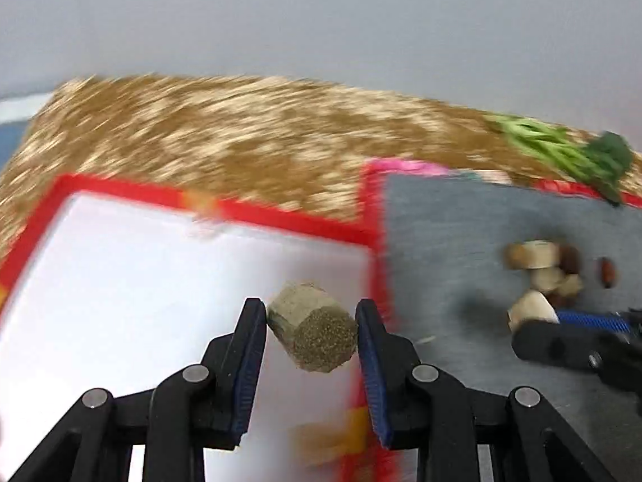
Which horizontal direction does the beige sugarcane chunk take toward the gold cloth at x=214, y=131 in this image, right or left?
left
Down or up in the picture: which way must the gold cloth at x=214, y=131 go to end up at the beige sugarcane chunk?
down
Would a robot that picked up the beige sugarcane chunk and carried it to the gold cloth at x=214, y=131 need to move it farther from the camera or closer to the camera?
farther
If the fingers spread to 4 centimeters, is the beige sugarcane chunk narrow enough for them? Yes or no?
yes
